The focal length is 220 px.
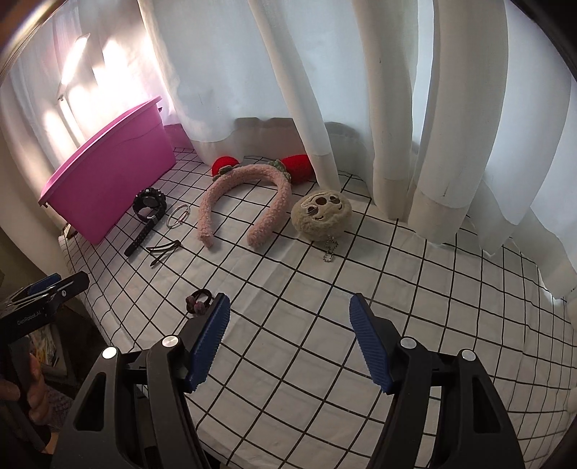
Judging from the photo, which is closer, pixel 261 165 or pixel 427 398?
pixel 427 398

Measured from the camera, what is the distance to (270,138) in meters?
0.379

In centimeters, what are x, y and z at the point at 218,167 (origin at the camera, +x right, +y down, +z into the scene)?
(-12.5, -14.0, 36.7)

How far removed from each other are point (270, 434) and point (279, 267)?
0.630 feet

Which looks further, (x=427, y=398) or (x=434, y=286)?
(x=434, y=286)

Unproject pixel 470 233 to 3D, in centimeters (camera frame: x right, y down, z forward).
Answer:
(26.6, -1.7, 24.4)

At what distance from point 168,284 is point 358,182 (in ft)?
1.079

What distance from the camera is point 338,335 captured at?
0.209 metres

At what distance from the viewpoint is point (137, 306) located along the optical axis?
0.261 meters

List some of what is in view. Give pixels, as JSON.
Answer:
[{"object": "small dark hair tie", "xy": [198, 300]}]

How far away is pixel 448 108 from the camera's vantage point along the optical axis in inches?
4.97

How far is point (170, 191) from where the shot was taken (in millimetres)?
414

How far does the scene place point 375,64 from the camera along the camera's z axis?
0.451 feet

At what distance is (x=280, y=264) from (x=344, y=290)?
83 mm

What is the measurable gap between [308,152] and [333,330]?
22.6 centimetres

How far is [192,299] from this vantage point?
0.790 feet

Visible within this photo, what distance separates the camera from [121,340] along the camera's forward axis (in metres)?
0.229

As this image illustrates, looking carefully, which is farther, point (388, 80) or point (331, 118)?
point (331, 118)
